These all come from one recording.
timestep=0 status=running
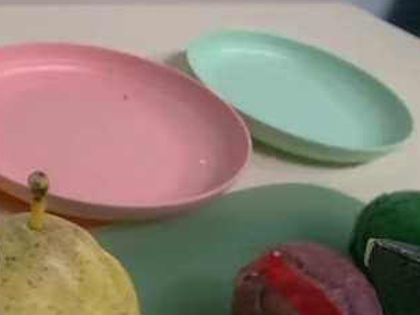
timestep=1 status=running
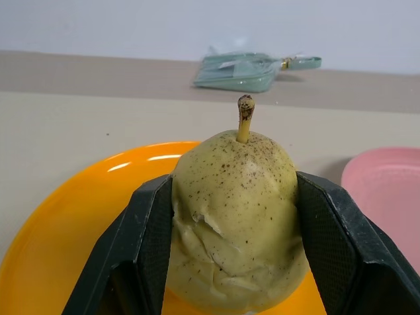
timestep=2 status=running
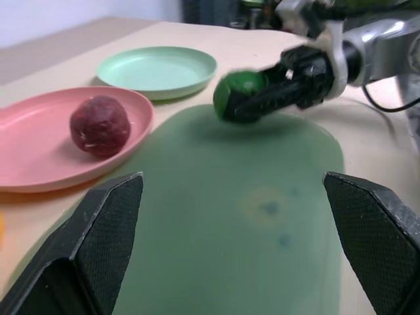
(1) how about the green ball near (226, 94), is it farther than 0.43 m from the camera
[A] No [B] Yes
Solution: A
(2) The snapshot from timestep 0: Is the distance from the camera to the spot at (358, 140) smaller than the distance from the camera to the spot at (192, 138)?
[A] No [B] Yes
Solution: A
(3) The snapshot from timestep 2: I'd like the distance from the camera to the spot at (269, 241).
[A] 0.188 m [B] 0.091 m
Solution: A
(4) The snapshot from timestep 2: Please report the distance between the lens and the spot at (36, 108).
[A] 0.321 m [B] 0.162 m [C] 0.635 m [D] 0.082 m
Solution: A
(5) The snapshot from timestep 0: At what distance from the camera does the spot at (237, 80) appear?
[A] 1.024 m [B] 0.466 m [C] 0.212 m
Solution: B
